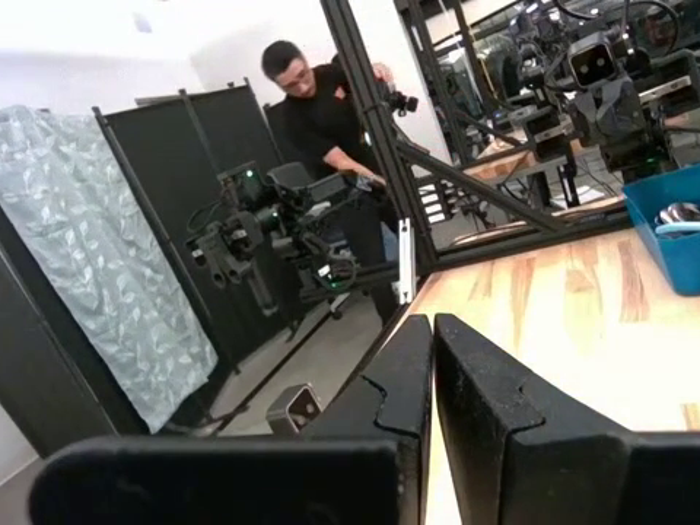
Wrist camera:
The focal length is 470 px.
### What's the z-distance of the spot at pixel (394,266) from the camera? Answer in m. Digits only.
0.88

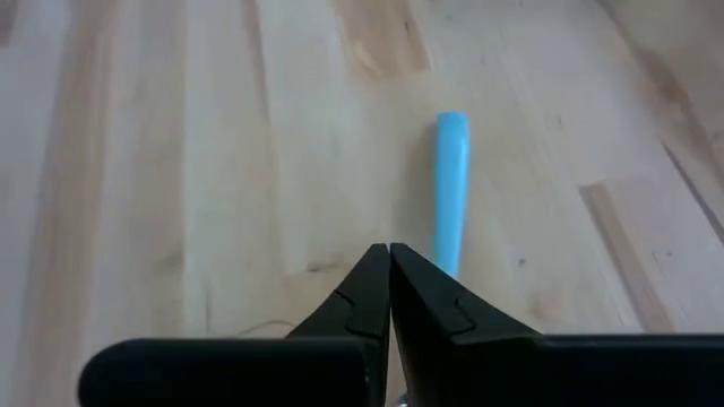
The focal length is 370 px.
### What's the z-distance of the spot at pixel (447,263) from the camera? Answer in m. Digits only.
0.15

